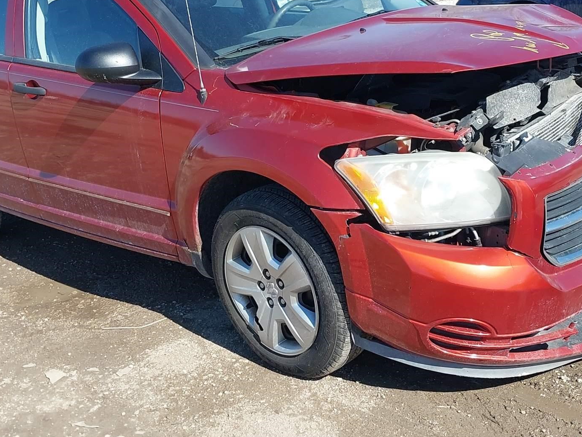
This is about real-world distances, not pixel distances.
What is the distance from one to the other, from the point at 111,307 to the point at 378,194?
202 centimetres

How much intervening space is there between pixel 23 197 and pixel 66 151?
0.64 meters

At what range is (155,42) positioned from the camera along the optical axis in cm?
390

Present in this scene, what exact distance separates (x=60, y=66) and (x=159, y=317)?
1342 millimetres

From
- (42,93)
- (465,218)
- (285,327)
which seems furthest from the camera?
(42,93)

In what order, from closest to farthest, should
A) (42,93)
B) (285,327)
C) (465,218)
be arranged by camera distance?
(465,218) < (285,327) < (42,93)

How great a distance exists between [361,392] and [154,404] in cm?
85

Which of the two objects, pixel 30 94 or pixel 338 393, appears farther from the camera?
pixel 30 94

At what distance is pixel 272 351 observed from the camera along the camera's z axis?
12.1ft

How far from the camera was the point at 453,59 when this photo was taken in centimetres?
308

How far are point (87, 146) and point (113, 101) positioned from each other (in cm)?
34

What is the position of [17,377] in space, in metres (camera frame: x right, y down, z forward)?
(-1.23, 0.71, 3.99)

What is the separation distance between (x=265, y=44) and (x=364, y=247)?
4.07 ft

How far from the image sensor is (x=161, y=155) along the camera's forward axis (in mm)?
3908

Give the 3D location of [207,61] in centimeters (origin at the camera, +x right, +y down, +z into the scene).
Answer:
(-36, -67, 378)

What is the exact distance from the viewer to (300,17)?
4.19m

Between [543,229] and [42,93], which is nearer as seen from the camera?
[543,229]

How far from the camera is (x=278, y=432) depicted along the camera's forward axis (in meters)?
3.33

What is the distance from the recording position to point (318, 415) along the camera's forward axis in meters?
3.40

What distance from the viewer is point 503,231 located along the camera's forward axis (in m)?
3.10

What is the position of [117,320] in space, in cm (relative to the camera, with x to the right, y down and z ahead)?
(-87, 51, 443)

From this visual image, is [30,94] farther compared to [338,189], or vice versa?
[30,94]

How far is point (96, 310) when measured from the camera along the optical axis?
15.0 feet
